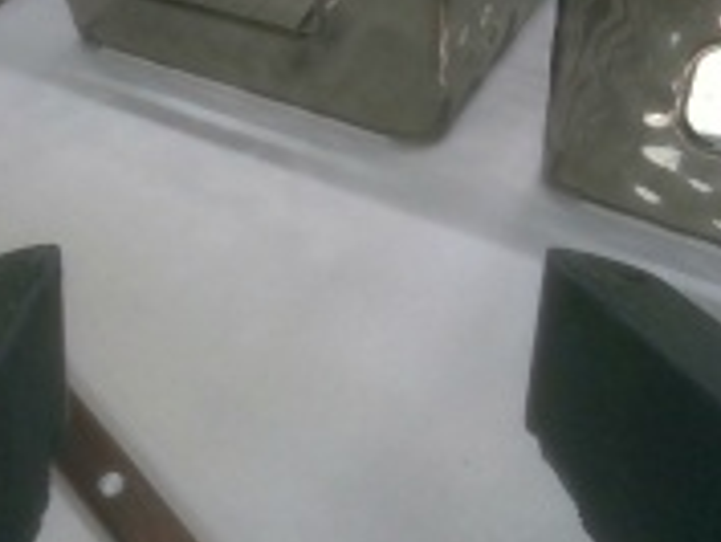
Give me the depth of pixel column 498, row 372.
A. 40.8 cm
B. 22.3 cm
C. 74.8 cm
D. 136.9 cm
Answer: B.
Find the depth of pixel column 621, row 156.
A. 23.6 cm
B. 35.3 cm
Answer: A.
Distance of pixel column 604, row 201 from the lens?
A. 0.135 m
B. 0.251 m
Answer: B.
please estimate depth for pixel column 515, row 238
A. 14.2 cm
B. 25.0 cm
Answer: B.
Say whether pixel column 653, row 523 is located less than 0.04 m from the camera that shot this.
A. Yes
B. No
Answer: B.
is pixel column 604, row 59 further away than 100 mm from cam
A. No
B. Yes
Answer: B.
